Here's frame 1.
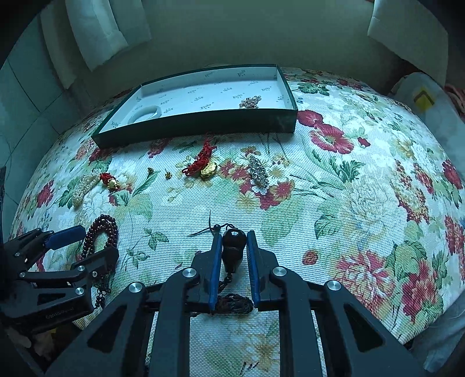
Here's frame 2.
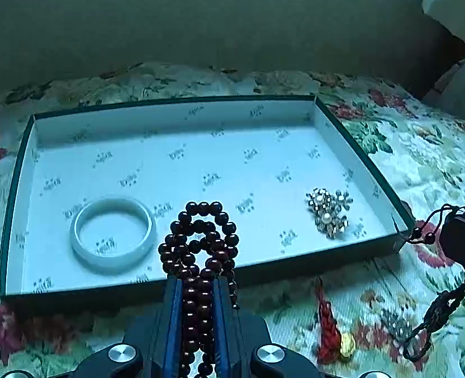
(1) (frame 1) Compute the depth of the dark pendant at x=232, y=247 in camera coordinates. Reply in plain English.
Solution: It's about 11.7 cm away.
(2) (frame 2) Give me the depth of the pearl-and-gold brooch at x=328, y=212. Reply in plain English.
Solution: The pearl-and-gold brooch at x=328, y=212 sits about 30.3 cm away.
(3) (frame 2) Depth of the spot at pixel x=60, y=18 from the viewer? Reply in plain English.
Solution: The depth is 43.7 cm.
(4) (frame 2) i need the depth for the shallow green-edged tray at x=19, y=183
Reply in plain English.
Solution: That's 25.4 cm.
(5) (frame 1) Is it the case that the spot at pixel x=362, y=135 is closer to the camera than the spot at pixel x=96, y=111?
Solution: Yes.
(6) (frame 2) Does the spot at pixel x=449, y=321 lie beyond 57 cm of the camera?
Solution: No.
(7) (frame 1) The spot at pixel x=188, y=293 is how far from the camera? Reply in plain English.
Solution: About 6.8 cm from the camera.
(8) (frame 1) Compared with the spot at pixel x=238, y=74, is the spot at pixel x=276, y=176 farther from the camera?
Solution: No.
